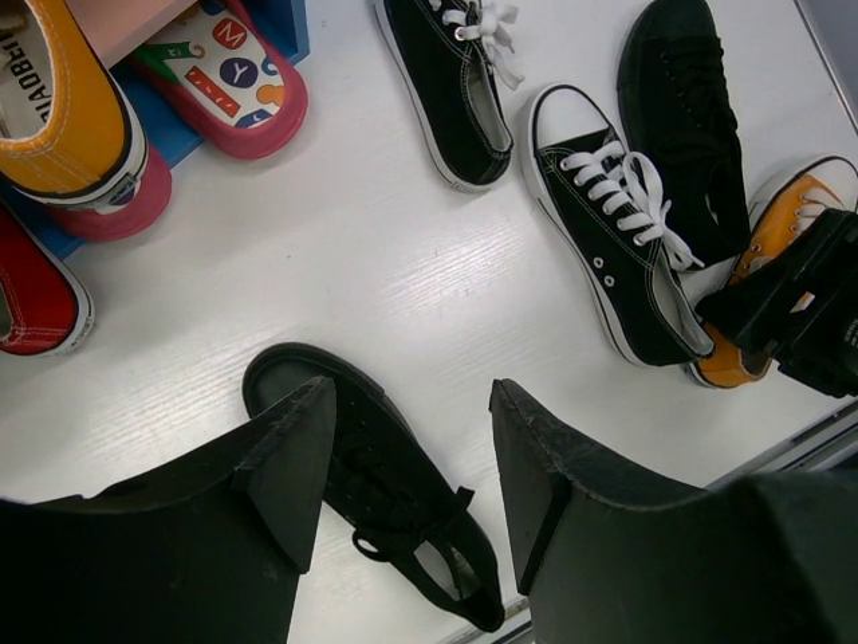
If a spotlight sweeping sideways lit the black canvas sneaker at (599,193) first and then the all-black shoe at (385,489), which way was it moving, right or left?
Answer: Left.
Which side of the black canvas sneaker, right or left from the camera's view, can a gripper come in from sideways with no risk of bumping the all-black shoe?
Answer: Right.
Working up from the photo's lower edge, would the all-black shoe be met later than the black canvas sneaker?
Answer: No.
